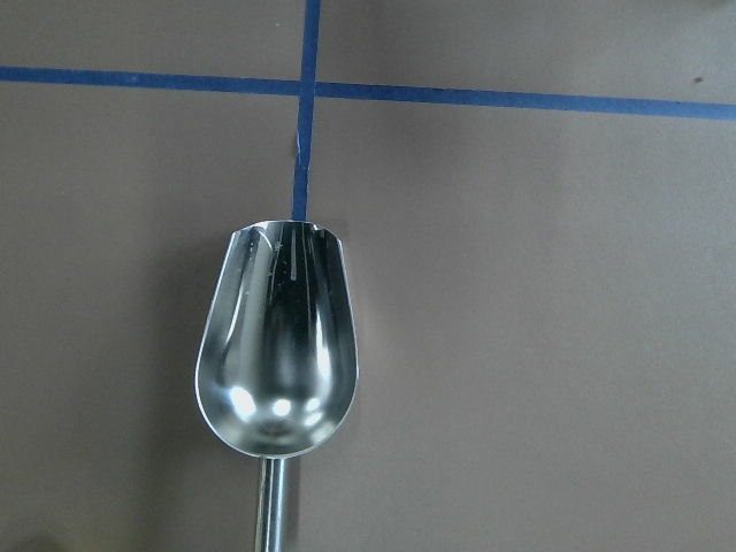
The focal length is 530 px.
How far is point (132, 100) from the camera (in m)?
0.364
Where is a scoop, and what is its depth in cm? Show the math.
Pixel: (277, 362)
Edge pixels: (196, 386), (354, 386)
Apparent size = 354 - 196 = 158 px
Actual size ≈ 9.6 cm
Depth = focal length · actual size / apparent size = 530 · 9.6 / 158 = 32.2 cm
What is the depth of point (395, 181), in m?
0.361
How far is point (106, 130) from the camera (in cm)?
36.4
